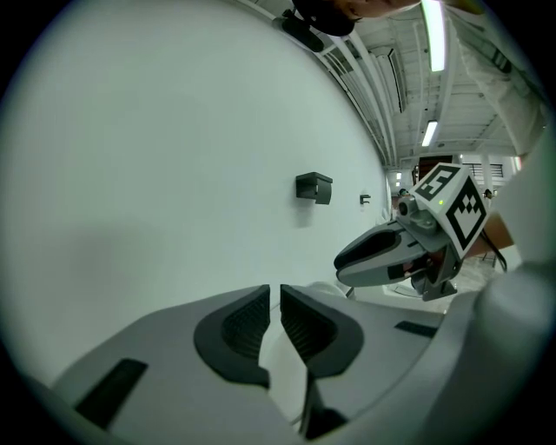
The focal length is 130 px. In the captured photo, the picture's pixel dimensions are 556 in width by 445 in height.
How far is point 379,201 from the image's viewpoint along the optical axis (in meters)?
2.404

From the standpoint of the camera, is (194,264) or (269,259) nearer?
(194,264)

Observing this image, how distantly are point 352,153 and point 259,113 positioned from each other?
1.163 metres

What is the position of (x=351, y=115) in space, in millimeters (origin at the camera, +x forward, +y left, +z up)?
(1319, -979, 1413)

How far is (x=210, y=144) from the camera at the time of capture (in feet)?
1.100

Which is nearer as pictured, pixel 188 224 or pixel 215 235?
pixel 188 224

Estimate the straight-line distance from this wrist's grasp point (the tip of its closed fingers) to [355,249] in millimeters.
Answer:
134

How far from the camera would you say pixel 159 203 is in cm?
26.0

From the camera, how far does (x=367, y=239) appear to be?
0.178 meters

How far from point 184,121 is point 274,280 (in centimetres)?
63.6

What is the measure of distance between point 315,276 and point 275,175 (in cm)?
60.8

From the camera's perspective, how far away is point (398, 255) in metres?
0.107

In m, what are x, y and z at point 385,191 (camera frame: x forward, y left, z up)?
(3.467, -3.459, 0.959)

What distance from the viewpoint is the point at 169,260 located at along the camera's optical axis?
0.906 feet

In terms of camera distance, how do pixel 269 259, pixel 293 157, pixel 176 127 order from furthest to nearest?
pixel 293 157 > pixel 269 259 > pixel 176 127

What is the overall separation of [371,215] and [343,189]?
1218 mm

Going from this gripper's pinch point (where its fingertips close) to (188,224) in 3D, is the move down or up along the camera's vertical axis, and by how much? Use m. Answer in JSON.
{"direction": "up", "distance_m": 0.045}

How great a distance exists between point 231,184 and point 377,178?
121.29 inches

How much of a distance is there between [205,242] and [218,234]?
45 mm

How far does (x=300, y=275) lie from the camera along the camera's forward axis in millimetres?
626

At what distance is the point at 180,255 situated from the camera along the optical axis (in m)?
0.295

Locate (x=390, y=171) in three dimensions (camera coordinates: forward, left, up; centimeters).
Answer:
(382.2, -420.7, 185.9)

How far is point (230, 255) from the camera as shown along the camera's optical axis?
392 millimetres

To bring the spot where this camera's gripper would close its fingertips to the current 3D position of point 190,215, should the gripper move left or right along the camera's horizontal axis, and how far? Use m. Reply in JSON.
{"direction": "left", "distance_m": 0.241}

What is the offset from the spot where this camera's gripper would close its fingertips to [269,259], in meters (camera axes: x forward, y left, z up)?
(0.386, 0.038, -0.094)

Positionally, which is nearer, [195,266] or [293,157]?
[195,266]

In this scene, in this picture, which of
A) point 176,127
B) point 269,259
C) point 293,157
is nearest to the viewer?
point 176,127
